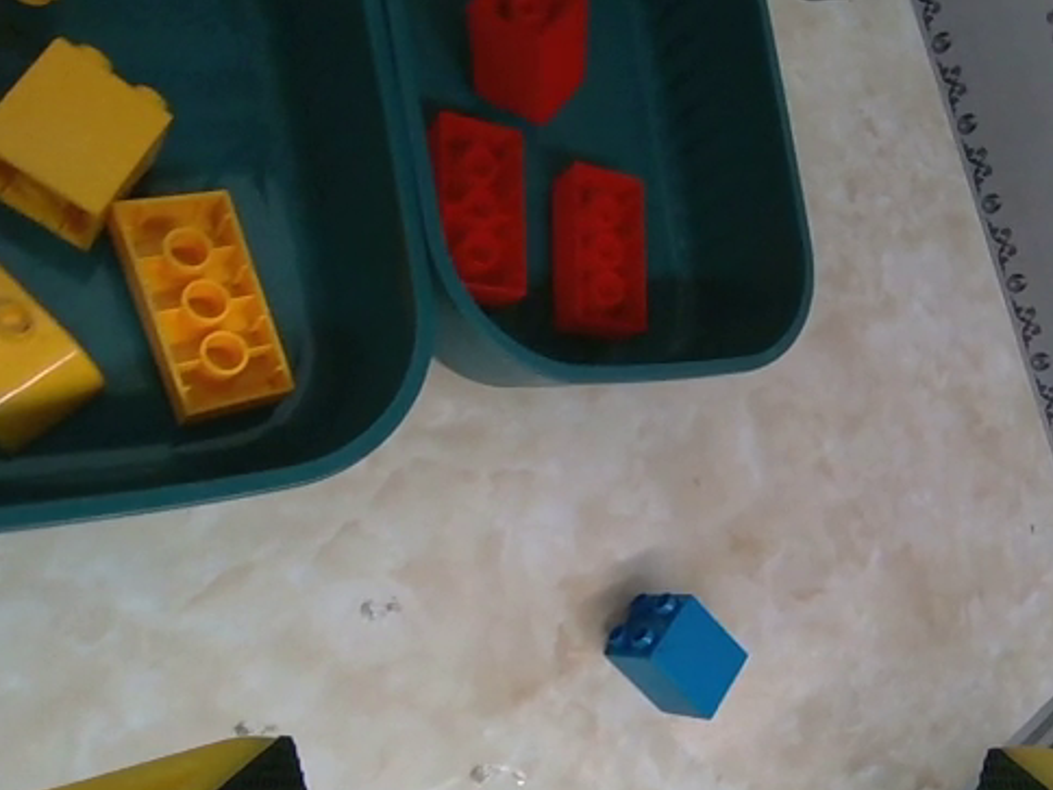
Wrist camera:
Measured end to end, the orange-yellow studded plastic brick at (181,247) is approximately 7 centimeters.
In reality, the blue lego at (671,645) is 5 centimeters wide.
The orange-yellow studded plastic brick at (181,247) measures 3 centimeters across.
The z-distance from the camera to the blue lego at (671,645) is 32 centimeters.
